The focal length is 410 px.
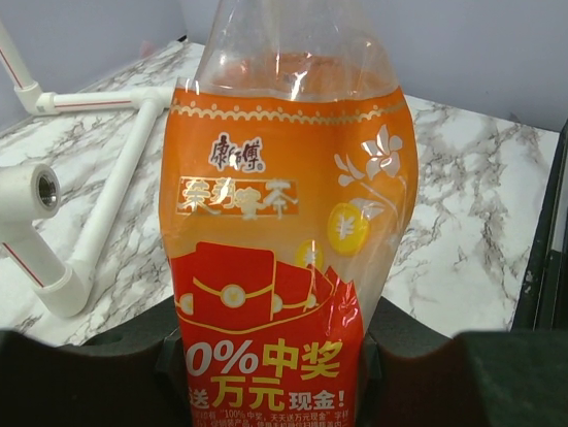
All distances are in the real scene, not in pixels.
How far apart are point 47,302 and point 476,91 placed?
2.100ft

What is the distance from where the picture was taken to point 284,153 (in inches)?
2.88

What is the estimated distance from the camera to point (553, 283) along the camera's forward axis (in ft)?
1.22

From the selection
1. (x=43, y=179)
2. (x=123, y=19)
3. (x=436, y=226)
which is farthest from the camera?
(x=123, y=19)

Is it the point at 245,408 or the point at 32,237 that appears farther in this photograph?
the point at 32,237

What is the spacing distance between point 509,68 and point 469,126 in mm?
112

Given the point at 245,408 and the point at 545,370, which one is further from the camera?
the point at 245,408

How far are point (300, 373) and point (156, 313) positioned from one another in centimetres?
3.8

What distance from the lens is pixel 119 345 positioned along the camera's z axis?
71mm

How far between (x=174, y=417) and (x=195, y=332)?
0.02 metres

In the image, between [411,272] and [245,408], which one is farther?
[411,272]

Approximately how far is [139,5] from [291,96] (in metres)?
0.82

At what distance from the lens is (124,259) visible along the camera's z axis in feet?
1.40

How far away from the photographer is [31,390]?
1.64 inches

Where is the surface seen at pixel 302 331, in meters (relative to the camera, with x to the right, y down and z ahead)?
(0.003, 0.021, 0.073)

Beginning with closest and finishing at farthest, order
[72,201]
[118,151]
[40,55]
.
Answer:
1. [72,201]
2. [118,151]
3. [40,55]

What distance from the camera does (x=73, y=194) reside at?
505 mm

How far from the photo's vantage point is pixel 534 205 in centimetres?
45.2

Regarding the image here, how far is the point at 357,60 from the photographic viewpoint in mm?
87

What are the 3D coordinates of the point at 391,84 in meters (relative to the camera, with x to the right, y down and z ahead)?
(0.024, -0.029, 0.090)

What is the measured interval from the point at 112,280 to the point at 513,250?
0.41 m

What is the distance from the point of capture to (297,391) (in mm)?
75

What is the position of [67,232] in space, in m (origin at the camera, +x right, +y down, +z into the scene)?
(-0.240, 0.021, 0.458)
